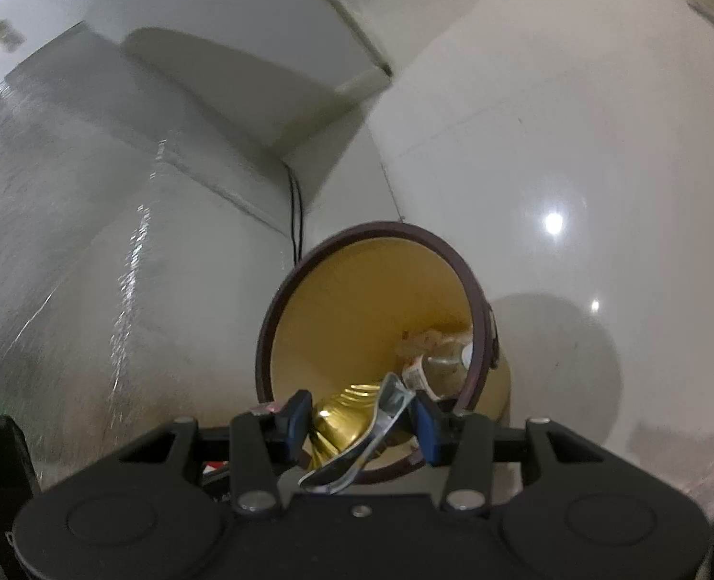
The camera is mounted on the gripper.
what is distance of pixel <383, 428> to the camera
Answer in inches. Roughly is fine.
5

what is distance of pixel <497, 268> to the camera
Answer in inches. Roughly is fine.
21

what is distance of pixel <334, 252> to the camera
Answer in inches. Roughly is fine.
15

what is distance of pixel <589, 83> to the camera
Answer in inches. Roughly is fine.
21

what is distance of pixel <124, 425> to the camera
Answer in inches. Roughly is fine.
13

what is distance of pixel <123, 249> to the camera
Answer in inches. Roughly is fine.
16

